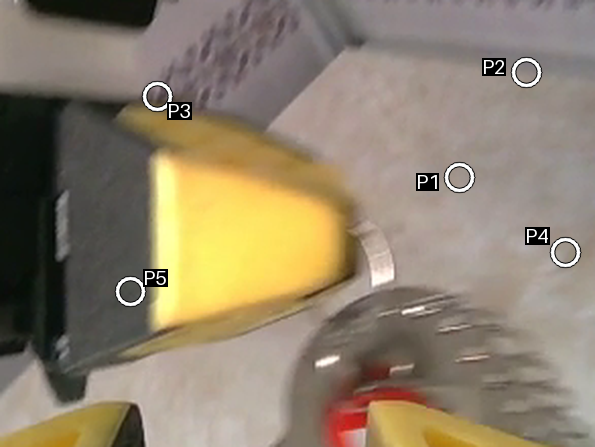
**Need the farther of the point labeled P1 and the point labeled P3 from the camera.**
The point labeled P3

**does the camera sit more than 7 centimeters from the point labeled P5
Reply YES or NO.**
YES

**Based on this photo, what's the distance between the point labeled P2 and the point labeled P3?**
35.4 centimeters

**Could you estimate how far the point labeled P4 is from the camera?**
52.3 centimeters

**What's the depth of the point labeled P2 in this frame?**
67.0 centimeters

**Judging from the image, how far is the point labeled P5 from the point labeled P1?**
48.7 centimeters

